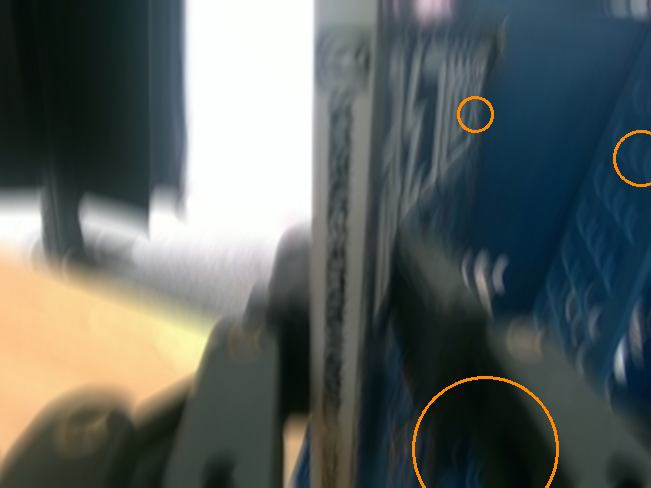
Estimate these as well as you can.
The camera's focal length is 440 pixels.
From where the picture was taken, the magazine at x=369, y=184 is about 6 centimetres away.
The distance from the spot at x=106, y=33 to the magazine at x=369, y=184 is 138 centimetres.
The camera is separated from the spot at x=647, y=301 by 23 centimetres.
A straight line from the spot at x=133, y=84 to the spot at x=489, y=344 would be 137 centimetres long.
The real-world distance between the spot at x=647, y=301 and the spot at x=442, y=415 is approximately 22 centimetres.
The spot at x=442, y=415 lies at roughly 8 centimetres from the camera.
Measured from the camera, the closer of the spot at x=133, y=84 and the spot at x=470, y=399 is the spot at x=470, y=399.
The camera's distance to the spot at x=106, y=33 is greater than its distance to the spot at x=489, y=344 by 110 centimetres.
